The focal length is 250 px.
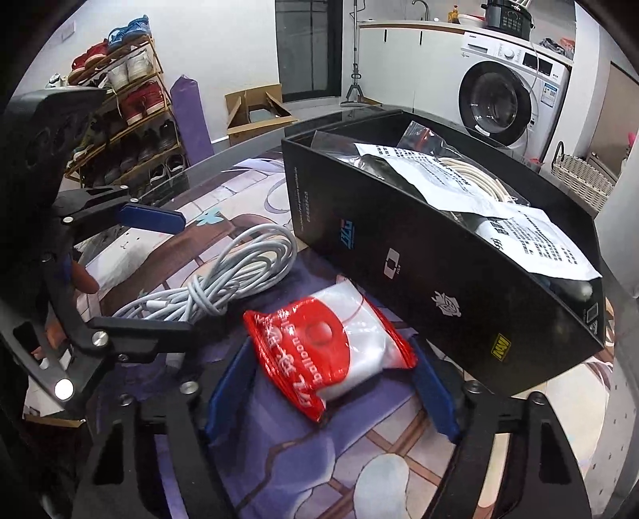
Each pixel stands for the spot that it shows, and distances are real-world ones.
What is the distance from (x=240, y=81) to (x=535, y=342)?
1.575 metres

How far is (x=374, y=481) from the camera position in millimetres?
82

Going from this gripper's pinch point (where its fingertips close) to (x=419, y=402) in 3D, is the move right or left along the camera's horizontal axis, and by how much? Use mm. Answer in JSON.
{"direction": "right", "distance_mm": 43}

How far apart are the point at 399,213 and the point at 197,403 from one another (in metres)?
0.101

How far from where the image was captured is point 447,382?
78mm

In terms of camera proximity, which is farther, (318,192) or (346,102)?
(346,102)

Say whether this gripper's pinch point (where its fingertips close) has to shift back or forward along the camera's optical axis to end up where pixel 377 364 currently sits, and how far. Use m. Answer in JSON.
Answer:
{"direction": "back", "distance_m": 0.028}

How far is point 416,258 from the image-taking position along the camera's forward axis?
0.098 meters

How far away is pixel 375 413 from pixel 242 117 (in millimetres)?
1340

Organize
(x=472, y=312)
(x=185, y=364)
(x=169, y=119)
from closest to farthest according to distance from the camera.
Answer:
(x=472, y=312)
(x=185, y=364)
(x=169, y=119)

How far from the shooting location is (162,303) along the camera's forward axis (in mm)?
113

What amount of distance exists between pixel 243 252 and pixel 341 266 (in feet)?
0.194

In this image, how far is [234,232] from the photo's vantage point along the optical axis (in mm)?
179

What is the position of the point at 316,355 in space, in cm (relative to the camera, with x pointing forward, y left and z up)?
(9.9, 0.6, -3.3)

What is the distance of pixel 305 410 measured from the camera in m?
0.092

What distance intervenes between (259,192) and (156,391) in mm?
185

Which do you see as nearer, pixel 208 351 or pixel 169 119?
pixel 208 351

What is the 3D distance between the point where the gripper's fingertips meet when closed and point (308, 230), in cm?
7.3

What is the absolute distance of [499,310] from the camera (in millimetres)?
77

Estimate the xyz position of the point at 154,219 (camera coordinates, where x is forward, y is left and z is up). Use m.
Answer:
(0.147, 0.134, 0.043)

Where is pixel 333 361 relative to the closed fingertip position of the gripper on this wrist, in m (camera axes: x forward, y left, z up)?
(-0.031, 0.000, 0.001)

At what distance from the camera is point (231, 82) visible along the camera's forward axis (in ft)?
3.188

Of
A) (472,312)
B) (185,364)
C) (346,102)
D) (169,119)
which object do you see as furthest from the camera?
(346,102)

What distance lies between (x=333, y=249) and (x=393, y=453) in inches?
4.59

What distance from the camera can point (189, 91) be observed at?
71.2cm

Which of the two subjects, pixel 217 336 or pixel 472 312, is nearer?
pixel 472 312

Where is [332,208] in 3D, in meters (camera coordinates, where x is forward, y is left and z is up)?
(0.122, -0.001, 0.035)
